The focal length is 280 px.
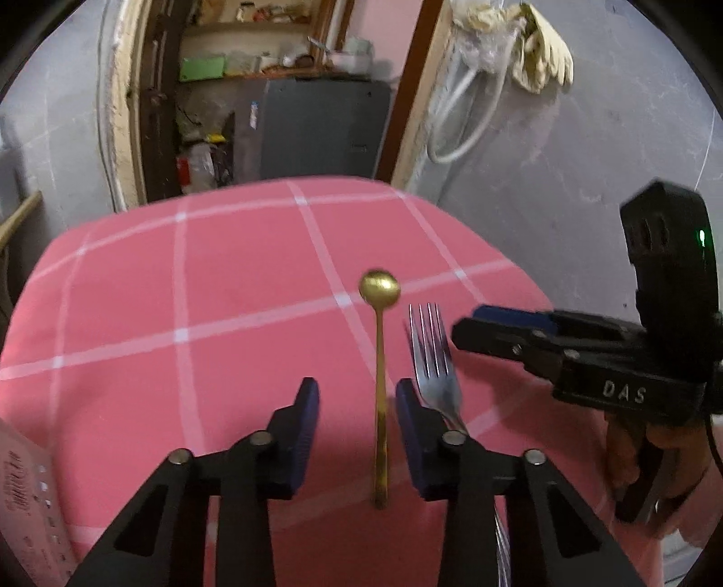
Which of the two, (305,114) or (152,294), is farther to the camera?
(305,114)

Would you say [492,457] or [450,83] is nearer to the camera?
[492,457]

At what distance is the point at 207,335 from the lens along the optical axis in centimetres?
14.1

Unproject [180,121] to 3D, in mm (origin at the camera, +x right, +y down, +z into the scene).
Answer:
(-1091, -1194, 1138)

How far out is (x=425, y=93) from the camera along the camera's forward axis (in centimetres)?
52.6

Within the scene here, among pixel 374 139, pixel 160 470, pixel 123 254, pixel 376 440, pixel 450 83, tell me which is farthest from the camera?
pixel 374 139

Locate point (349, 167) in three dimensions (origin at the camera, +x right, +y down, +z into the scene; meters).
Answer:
(-0.030, -0.587, 1.002)

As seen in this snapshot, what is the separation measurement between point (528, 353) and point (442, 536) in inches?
3.73

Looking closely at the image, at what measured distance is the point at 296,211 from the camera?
8.40 inches

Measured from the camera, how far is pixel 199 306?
149 millimetres

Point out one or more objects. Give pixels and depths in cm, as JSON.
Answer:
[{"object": "silver four-tined fork", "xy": [434, 361], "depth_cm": 15.6}]

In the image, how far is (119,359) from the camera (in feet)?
0.38

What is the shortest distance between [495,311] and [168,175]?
1399mm

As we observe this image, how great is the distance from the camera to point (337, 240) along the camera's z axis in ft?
0.67

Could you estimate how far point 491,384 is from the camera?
147 mm

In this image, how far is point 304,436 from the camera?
0.281 ft

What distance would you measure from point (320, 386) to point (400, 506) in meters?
0.07

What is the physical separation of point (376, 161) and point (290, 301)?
1.08 metres
